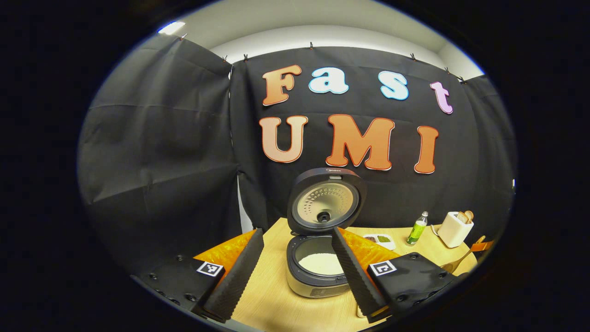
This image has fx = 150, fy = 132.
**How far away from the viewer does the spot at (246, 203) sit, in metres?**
1.092m

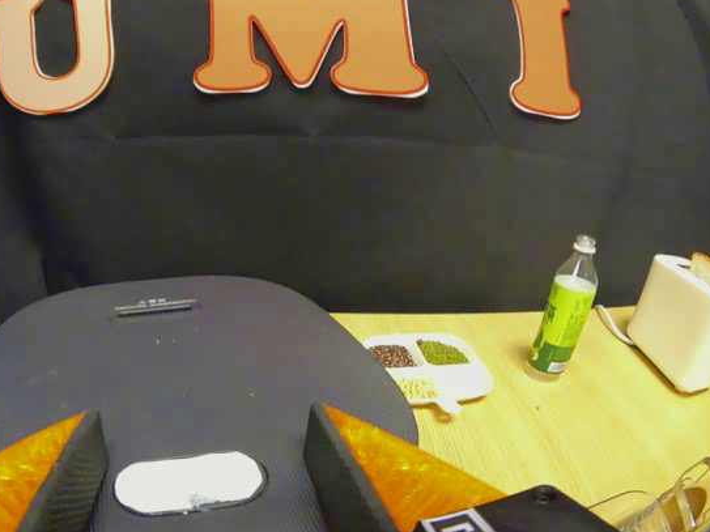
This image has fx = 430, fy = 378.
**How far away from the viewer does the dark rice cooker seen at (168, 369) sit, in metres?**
0.168m

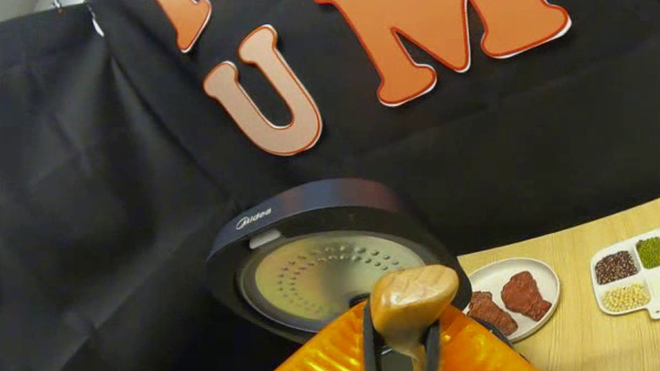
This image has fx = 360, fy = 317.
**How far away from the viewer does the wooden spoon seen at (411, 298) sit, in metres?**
0.105m

